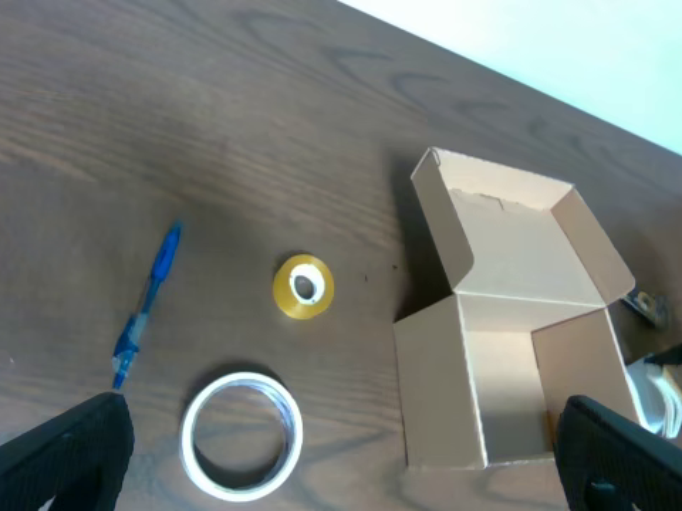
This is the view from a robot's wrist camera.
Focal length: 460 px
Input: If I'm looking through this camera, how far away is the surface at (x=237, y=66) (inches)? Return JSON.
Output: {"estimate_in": 19.5}
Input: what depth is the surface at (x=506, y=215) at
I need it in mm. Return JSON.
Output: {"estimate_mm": 484}
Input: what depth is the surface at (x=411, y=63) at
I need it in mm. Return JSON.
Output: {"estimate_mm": 626}
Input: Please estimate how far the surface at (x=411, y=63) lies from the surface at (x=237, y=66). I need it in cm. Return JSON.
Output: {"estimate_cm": 25.0}
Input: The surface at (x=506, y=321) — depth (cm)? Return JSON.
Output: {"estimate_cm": 47.5}
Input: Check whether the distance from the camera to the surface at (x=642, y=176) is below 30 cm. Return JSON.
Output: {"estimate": false}
